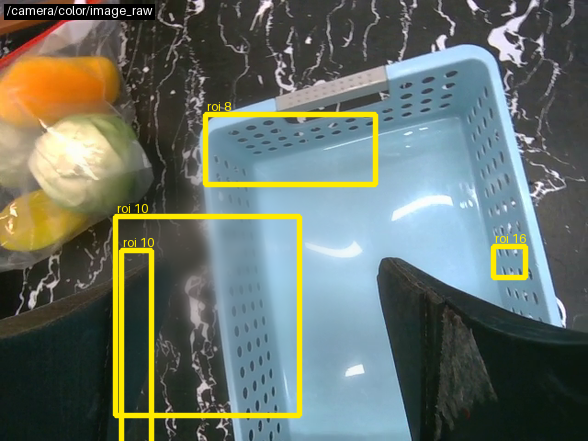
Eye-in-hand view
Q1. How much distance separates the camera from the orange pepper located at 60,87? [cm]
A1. 32.2

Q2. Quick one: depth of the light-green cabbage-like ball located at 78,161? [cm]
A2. 30.6

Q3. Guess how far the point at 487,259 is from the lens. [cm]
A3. 28.6

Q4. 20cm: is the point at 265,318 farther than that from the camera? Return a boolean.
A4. true

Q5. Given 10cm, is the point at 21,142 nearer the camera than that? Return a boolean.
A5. false

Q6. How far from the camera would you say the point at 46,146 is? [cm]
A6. 30.5

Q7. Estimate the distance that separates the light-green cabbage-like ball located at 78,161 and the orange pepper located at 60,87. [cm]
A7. 7.6

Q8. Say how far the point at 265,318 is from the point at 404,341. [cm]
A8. 21.1

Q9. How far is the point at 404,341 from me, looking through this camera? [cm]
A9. 11.9

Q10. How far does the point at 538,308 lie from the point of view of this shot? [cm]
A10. 21.6

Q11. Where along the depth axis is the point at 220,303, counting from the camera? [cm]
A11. 25.9

